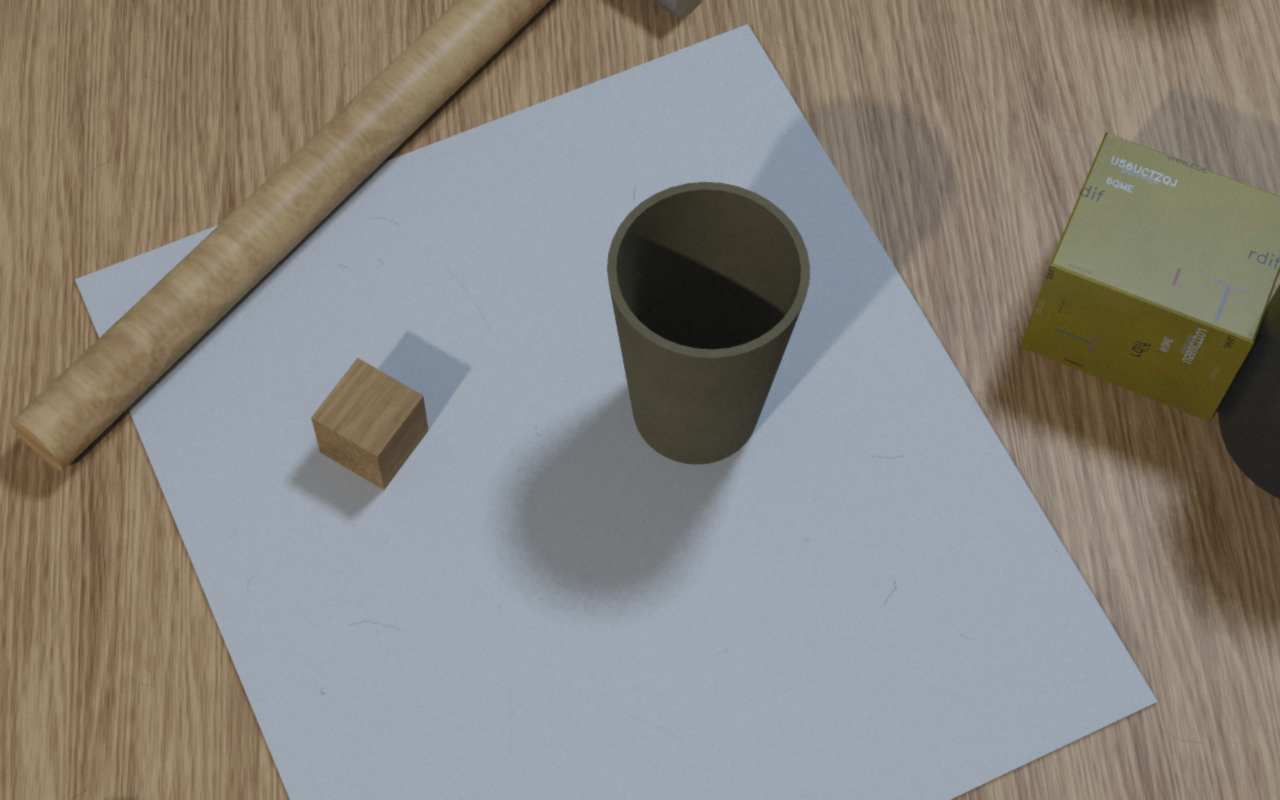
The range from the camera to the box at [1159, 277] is 29.9in.
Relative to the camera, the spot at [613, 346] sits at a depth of 32.0in.
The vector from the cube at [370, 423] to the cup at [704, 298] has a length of 4.9in.
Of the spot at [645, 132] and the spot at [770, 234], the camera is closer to the spot at [770, 234].
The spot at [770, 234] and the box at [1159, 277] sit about 5.5in from each other.
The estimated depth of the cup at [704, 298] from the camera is 30.6in.
